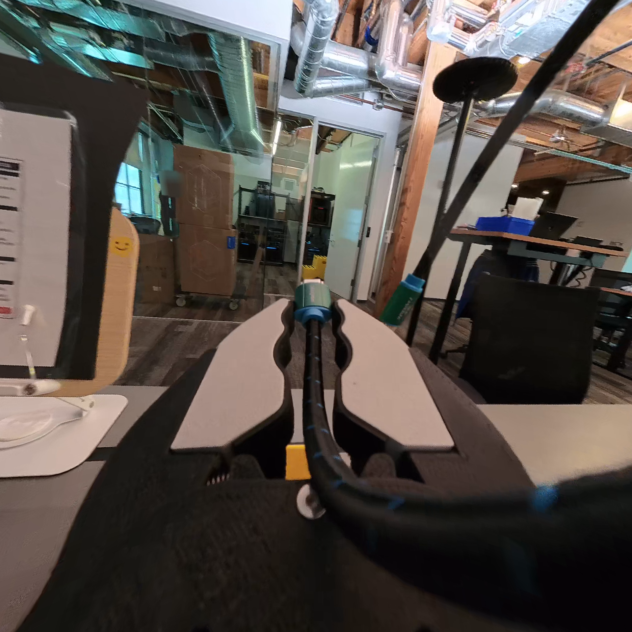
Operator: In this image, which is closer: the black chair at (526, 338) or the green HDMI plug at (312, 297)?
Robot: the green HDMI plug
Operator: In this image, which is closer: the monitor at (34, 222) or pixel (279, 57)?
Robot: the monitor at (34, 222)
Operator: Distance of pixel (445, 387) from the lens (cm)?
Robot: approximately 7.9 centimetres
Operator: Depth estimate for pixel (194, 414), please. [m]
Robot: approximately 0.071 metres
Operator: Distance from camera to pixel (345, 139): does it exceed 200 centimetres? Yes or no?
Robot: yes
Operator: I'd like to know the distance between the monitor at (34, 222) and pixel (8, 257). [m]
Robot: approximately 0.048 metres
